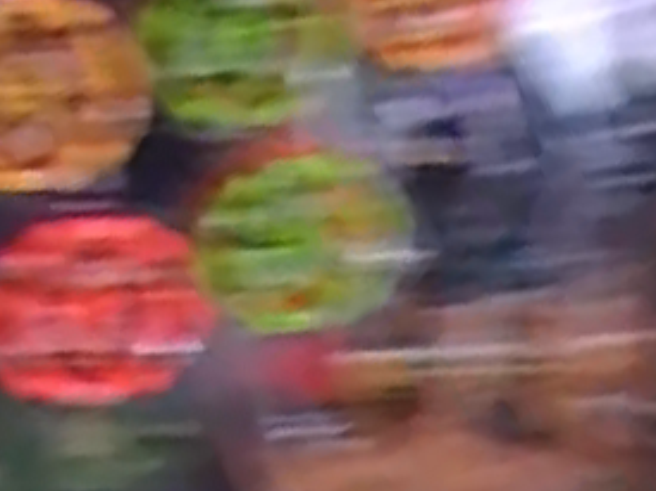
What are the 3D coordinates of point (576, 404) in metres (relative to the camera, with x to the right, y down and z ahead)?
(0.083, 0.053, 0.498)

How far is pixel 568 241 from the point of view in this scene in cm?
43.9

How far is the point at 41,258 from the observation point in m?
0.333

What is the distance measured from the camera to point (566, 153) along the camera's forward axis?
42.7cm

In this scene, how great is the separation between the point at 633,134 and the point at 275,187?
13.7 cm

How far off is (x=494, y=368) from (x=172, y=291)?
0.553ft

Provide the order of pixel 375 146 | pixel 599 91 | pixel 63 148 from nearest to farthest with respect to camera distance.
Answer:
pixel 63 148 < pixel 375 146 < pixel 599 91

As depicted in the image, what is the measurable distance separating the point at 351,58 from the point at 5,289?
0.094 meters

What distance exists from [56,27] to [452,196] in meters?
0.129

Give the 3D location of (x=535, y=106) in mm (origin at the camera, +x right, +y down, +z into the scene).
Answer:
(57, -39, 414)

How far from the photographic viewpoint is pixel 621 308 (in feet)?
1.615

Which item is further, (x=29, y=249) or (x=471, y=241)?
(x=471, y=241)

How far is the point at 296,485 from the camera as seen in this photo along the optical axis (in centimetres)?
45.7

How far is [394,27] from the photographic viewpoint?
35.4cm

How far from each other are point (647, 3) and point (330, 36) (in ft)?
0.402

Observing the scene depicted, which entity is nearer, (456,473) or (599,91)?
(599,91)

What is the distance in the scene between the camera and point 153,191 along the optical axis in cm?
34.6

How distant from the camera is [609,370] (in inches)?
19.65

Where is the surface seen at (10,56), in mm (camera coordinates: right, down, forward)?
(-66, -40, 322)

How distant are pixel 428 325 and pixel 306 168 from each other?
139 mm

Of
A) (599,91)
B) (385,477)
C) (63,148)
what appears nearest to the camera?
(63,148)

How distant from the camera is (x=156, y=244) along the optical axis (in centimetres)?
33.7

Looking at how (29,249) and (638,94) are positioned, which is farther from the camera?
(638,94)
